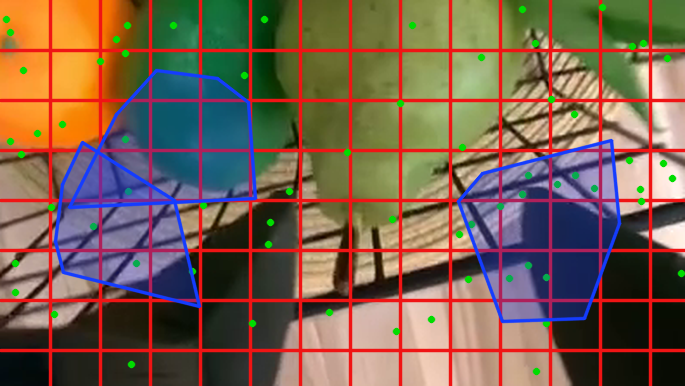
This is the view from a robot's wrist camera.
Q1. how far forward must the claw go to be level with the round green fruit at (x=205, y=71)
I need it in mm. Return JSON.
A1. {"result_mm": 73}

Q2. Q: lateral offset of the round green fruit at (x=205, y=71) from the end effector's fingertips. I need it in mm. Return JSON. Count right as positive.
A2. {"right_mm": -62}

